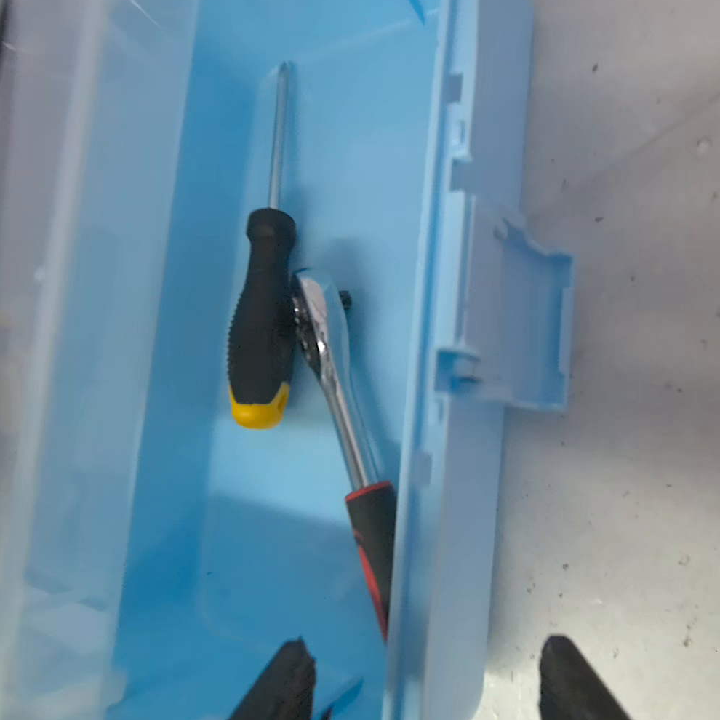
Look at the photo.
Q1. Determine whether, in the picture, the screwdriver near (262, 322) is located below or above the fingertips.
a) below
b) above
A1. b

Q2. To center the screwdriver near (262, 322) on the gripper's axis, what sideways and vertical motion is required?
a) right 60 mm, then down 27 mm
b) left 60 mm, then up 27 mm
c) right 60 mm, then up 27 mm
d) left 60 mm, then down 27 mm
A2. b

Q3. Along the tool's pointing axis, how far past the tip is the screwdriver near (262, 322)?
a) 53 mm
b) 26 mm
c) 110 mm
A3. c

